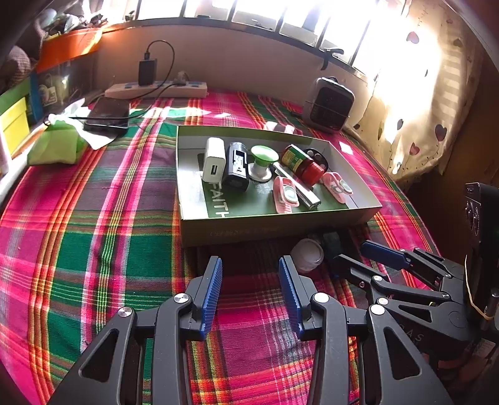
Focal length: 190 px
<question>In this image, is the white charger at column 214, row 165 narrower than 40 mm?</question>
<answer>Yes</answer>
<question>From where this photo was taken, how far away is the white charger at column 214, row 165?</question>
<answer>Roughly 0.186 m</answer>
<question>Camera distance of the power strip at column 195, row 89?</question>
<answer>Roughly 0.366 m</answer>
